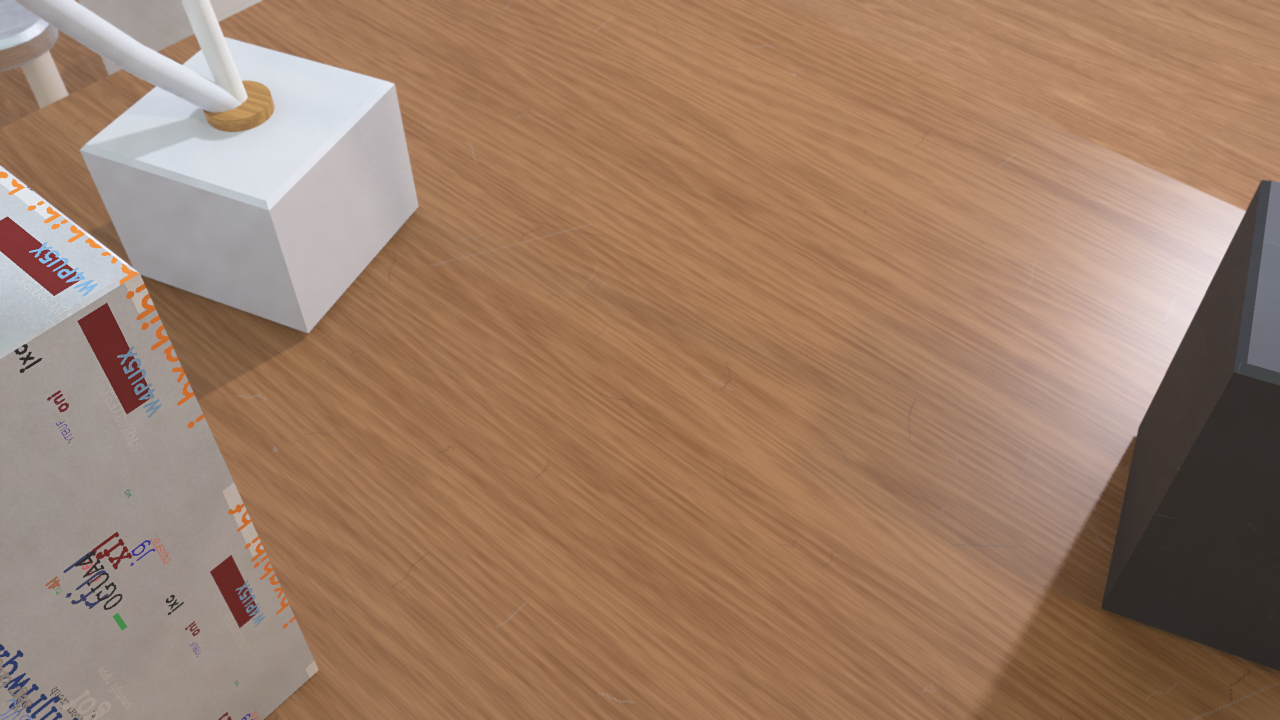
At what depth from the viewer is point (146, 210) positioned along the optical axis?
0.421 m

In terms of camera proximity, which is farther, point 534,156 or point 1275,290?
point 534,156

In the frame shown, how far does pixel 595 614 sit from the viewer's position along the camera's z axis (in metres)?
0.356

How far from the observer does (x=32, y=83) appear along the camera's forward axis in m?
1.096

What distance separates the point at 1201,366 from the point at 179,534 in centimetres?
26.6

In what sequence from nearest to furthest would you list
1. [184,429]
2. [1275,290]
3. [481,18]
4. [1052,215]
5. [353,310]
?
[184,429], [1275,290], [353,310], [1052,215], [481,18]

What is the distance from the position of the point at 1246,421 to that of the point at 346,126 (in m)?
0.302

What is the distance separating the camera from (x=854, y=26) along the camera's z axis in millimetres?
1884

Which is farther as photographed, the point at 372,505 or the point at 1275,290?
the point at 372,505

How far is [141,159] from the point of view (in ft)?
1.326

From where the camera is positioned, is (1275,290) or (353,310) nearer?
(1275,290)

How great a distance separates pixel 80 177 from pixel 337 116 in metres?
0.152

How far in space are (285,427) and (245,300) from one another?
0.059 meters

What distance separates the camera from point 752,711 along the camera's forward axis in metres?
0.335

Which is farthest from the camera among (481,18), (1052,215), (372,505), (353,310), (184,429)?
(481,18)

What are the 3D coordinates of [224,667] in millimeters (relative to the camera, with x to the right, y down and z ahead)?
(-109, 81, 307)

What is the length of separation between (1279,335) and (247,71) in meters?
0.356

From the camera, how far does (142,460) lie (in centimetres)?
24.8

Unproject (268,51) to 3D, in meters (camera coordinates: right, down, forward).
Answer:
(-0.143, -0.118, 0.448)

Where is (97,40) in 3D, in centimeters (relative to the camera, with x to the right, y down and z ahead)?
(-17.5, -10.3, 37.7)

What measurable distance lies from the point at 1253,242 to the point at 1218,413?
5.1 centimetres

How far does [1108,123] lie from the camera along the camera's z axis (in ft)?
5.603

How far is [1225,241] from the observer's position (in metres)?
0.466
